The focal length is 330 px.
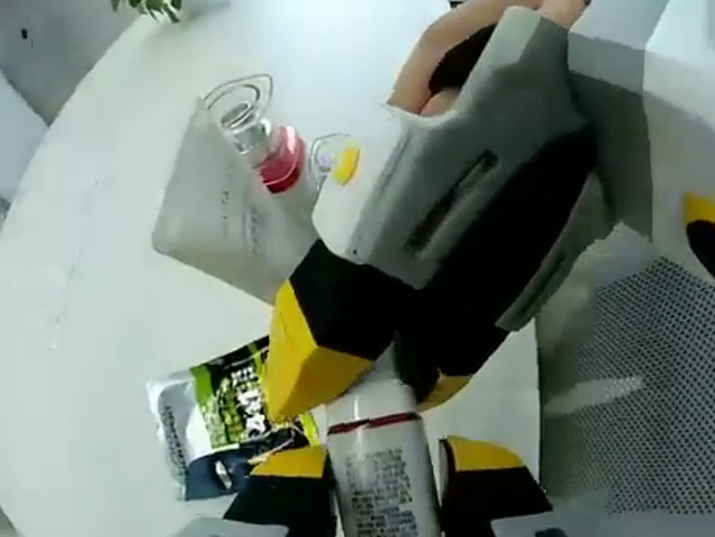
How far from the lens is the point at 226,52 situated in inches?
18.37

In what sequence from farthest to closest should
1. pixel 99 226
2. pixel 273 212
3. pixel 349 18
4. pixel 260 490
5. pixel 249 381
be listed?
pixel 349 18 → pixel 99 226 → pixel 249 381 → pixel 273 212 → pixel 260 490

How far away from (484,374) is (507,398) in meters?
0.026

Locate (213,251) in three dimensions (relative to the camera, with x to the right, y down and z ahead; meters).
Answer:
(-0.046, -0.006, 0.100)

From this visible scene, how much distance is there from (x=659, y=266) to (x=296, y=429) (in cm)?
29.2

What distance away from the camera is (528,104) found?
52 millimetres

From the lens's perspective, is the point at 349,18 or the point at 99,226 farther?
the point at 349,18

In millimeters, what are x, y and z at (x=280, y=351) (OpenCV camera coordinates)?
(-21, 22, 87)

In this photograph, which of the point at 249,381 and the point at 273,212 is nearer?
the point at 273,212

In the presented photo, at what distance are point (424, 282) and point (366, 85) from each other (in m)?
0.355

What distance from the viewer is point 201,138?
0.314ft

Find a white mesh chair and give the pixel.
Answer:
[667, 400]

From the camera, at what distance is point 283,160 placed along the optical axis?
6.00 inches

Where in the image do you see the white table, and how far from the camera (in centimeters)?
(102, 274), 33.0 centimeters

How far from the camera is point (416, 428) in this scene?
88 millimetres

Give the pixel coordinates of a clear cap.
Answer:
(263, 141)

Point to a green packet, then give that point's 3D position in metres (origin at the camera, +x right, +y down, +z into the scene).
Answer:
(221,412), at (-0.115, 0.117, 0.240)

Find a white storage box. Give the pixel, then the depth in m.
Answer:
[205,219], 0.096 m

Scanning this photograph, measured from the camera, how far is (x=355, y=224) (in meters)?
0.063

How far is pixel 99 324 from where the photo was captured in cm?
30.4

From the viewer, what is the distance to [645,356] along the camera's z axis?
0.163m

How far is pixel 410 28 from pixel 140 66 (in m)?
0.650
